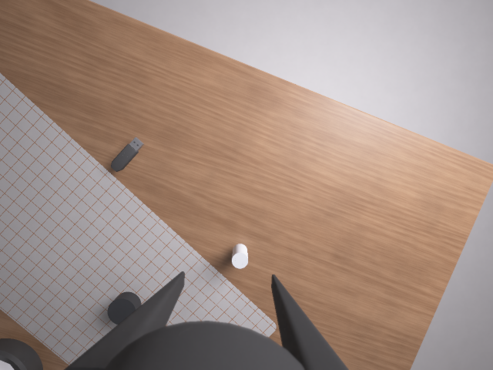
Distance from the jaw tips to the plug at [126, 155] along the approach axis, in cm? 11.1 centimetres
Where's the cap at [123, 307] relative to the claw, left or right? Left
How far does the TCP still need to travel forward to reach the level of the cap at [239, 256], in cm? 8.7 centimetres
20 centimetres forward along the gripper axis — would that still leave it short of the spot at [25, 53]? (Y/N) N
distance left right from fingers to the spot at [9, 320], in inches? Left by 11.5 inches
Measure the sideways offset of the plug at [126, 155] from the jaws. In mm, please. Left by 131 millimetres
